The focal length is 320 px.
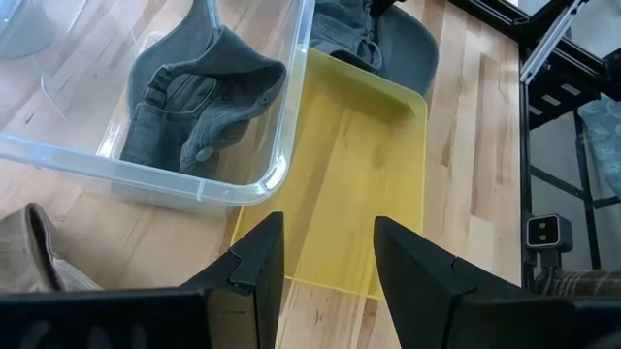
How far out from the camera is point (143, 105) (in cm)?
31.3

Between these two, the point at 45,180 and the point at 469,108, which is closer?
the point at 45,180

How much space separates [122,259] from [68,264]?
1.59 inches

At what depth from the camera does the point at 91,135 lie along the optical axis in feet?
1.04

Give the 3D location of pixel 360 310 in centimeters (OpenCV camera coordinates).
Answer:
(5.3, 14.8, 34.8)

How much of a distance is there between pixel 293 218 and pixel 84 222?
7.95 inches

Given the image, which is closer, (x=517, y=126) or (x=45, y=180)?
(x=45, y=180)

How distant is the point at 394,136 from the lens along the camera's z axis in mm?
445

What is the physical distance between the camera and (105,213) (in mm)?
297

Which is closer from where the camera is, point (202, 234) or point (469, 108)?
point (202, 234)

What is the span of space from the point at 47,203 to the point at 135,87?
14.3cm

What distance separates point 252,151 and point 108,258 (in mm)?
176

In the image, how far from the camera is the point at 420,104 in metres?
0.43

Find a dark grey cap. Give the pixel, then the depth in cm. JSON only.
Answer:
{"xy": [198, 92], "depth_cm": 32.5}

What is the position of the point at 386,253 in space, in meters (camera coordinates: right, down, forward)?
(0.022, 0.022, 0.093)

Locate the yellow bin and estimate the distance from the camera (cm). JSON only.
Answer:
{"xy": [359, 174], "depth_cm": 41.0}

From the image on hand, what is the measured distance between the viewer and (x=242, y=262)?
0.07 meters

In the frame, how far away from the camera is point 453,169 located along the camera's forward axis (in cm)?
47.1

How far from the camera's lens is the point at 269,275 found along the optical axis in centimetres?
7.4
